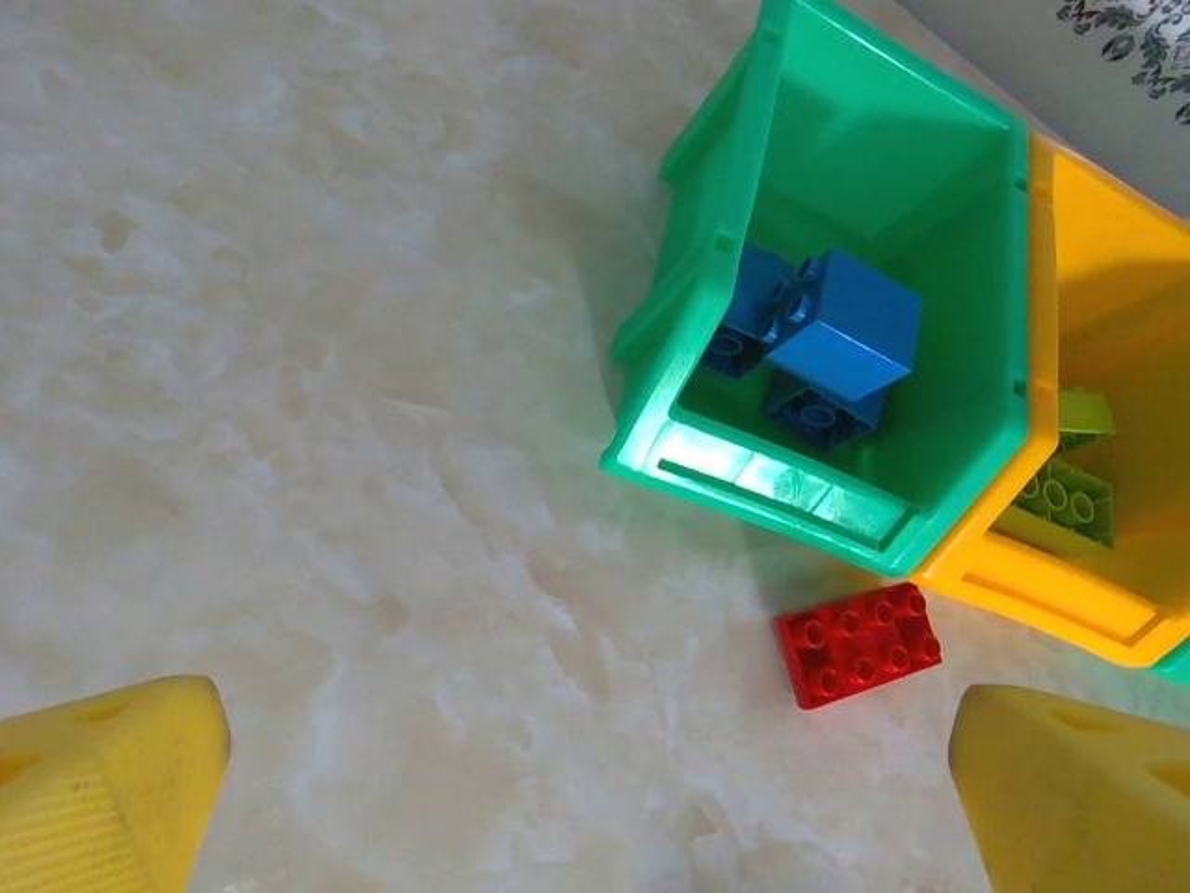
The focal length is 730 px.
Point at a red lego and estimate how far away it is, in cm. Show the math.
Position in the image: (858, 644)
Endpoints: (843, 599), (873, 689)
Size in the image = √((873 - 843)² + (689 - 599)²) = 95 px
Actual size ≈ 3.2 cm
Depth = focal length · actual size / size in the image = 730 · 3.2 / 95 = 24.6 cm
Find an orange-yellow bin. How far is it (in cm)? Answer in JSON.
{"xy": [1096, 464], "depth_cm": 33.3}
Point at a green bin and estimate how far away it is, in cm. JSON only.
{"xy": [893, 186], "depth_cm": 30.5}
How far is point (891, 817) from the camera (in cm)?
26.3
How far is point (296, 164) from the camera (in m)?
0.255
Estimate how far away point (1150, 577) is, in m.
0.293
